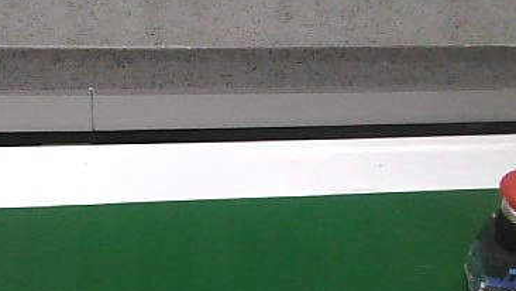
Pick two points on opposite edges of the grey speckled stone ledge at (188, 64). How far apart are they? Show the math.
Actual size ≈ 3.5 cm
Edges: (188, 48), (188, 89)
Apparent size = 89 − 48 = 41 px
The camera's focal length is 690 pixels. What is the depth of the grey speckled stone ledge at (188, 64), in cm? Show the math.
Depth = focal length × actual size ÷ apparent size = 690 × 3.5 ÷ 41 = 58.9 cm
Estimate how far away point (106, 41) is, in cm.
55.7
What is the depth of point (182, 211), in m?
0.445
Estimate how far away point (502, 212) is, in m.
0.369
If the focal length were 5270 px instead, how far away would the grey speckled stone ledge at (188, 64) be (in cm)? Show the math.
Depth = focal length × actual size ÷ apparent size = 5270 × 3.5 ÷ 41 = 449.9 cm
